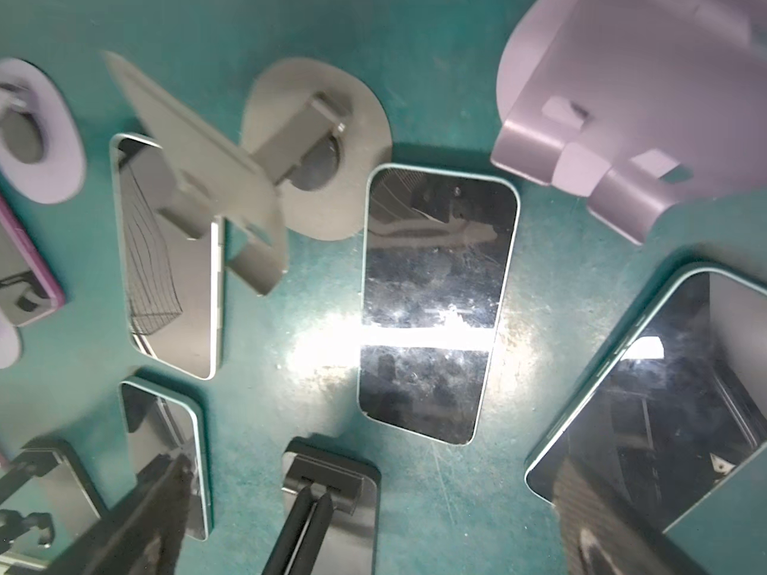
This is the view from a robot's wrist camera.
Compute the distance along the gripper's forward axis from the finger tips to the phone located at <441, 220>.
0.126 metres
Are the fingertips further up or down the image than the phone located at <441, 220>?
down
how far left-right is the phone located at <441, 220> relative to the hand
0.037 metres to the right
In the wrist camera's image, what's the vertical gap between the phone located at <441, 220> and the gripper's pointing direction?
0.013 metres up
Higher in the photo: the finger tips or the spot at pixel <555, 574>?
the finger tips
